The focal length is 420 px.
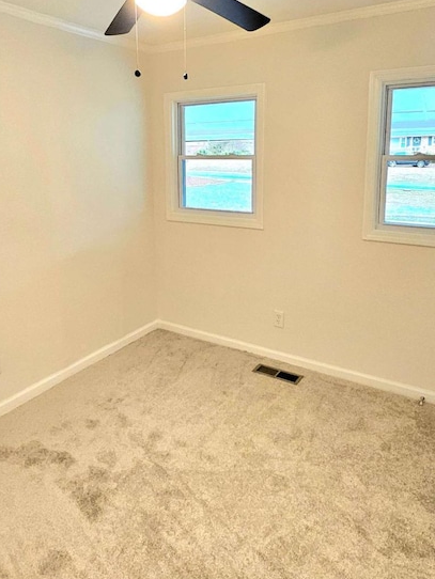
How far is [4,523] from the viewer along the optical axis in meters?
1.97

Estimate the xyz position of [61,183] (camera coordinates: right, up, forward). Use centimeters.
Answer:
(-107, 74, 279)

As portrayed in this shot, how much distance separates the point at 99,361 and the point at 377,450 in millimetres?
2021

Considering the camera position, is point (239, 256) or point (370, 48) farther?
point (239, 256)

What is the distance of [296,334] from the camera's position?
3.33m

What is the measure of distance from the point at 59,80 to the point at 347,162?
6.56 feet

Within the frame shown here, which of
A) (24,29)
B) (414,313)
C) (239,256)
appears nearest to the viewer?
(24,29)

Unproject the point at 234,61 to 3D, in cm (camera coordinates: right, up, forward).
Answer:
(13, 169, 294)

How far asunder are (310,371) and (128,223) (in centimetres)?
183

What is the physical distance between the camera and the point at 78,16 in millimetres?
2432

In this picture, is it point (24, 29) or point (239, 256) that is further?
point (239, 256)

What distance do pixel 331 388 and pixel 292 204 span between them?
130 cm

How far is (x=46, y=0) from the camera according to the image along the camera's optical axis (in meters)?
2.14

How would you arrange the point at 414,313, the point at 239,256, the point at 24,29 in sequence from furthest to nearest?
the point at 239,256, the point at 414,313, the point at 24,29

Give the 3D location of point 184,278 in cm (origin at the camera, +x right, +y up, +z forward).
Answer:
(-30, 12, 373)

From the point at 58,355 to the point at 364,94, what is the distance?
272 cm

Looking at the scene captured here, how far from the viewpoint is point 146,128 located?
134 inches

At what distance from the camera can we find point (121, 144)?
3.20 meters

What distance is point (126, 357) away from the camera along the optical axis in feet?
11.4

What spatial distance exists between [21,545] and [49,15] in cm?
281

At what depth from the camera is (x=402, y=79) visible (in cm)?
247

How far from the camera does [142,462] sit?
236 cm

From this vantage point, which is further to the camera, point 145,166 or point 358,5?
point 145,166
